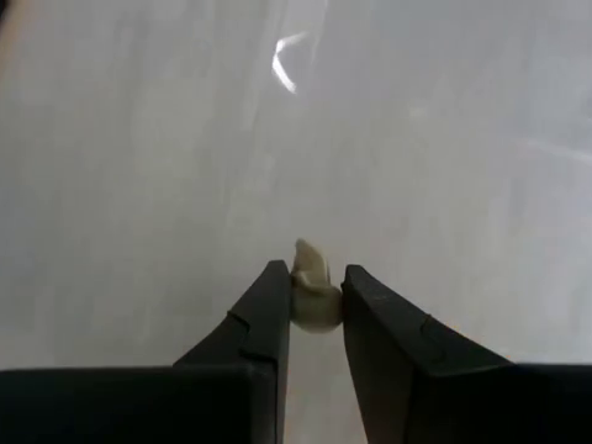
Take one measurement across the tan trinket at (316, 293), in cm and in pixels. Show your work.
Physical span ≈ 2.4 cm
Edges: (316, 247), (316, 332)
Span in pixels = 332 - 247 = 85 px
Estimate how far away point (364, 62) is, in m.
0.153
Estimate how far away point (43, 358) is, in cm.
11.5
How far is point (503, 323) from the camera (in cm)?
13.4
